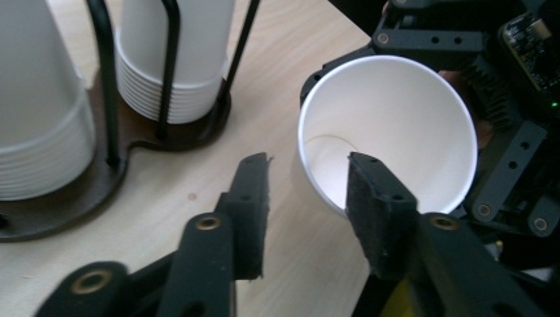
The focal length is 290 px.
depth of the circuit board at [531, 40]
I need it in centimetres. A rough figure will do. 12 centimetres
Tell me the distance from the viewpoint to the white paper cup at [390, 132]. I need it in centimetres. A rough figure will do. 16 centimetres
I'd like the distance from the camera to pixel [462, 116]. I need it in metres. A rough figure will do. 0.12 metres
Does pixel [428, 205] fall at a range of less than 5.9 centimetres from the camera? no
